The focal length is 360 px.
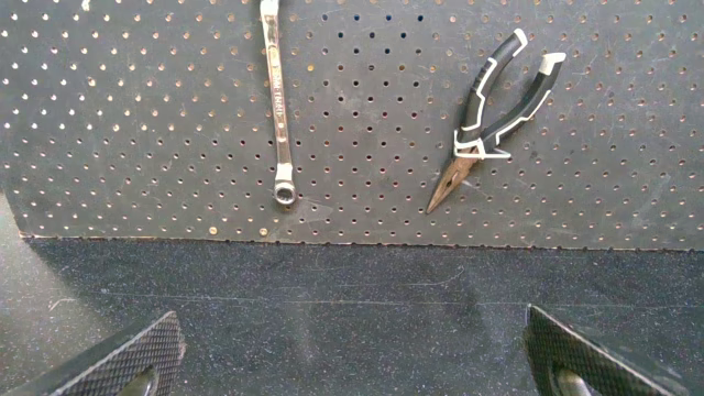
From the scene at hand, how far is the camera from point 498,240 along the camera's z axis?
358 millimetres

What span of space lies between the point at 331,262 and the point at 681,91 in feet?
1.104

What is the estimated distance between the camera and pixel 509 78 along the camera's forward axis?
0.301 metres

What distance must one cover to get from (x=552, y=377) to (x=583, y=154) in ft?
1.007

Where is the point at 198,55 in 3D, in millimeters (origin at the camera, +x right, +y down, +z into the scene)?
(-125, -123, 304)

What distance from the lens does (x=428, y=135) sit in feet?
1.056

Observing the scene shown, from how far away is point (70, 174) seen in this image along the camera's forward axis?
0.349 meters

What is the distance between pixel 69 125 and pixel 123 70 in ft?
0.261

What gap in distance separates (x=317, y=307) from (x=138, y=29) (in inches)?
10.96

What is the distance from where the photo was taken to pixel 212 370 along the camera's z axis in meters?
0.247

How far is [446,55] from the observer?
29.6cm

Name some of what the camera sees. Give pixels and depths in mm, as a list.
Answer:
- pegboard (111,110): 324 mm
- slim bright-metal wrench (277,100): 302 mm

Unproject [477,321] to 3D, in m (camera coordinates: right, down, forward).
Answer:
(0.106, 0.098, 0.282)

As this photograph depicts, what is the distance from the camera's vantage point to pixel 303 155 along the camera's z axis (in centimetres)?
33.3

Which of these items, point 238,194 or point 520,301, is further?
point 238,194

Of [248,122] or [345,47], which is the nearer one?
[345,47]

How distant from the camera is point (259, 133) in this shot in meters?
0.327

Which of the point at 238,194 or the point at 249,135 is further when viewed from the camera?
the point at 238,194
